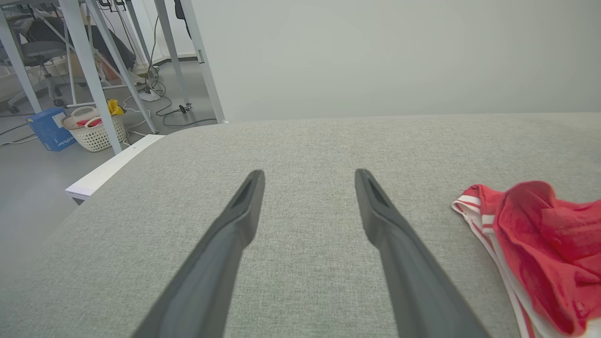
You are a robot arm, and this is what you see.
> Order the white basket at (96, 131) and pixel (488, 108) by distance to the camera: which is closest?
pixel (488, 108)
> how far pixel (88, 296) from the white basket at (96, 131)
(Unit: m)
1.307
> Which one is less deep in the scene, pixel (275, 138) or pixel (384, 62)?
pixel (275, 138)
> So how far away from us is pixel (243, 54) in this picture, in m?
0.604
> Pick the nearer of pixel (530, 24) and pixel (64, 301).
pixel (64, 301)
